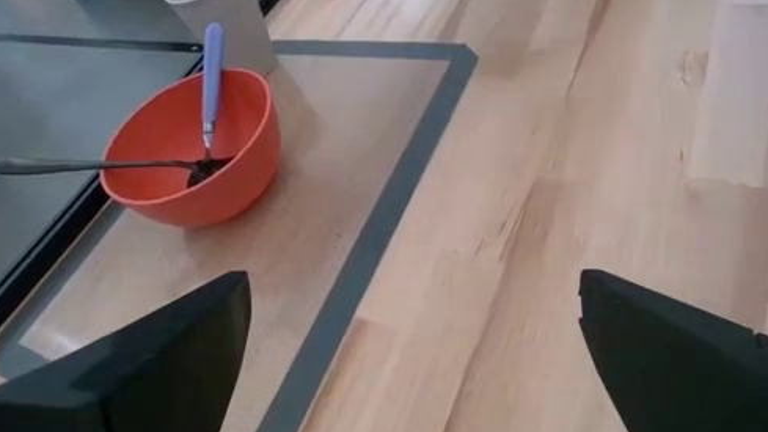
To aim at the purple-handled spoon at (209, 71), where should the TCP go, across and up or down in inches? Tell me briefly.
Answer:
5.9 inches left and 0.7 inches up in the gripper frame.
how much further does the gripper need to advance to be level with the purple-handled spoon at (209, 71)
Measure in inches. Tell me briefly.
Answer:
13.8 inches along the approach axis.
